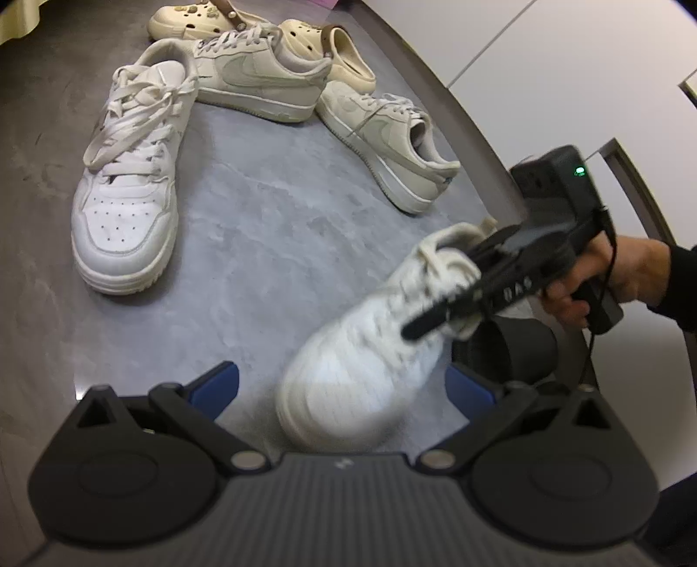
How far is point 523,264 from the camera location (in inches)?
7.20

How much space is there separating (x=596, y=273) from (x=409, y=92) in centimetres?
73.0

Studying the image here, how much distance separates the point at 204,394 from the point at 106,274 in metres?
0.159

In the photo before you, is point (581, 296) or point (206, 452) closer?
point (206, 452)

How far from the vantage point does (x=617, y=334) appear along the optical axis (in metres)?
0.397

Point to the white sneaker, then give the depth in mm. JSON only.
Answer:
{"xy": [366, 367], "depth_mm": 200}

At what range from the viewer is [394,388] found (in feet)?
0.653

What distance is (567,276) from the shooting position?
19.7cm

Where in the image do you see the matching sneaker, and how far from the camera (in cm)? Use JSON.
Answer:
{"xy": [131, 192], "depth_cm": 19.9}

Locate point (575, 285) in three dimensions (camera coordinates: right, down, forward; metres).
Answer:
(0.168, -0.003, 0.195)

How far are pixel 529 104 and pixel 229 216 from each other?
0.568 m

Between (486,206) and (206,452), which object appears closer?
(206,452)

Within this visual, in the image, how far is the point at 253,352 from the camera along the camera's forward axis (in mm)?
269

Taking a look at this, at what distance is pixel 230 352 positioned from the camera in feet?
0.849

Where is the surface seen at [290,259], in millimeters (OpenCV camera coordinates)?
(-59, -30, 328)

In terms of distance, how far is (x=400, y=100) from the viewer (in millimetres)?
404

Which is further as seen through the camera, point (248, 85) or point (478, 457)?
point (248, 85)

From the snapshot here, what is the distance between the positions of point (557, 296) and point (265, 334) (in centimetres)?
24.8

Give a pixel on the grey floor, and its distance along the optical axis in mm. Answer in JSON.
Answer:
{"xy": [270, 227], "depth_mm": 333}

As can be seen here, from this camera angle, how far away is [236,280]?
28.9 centimetres
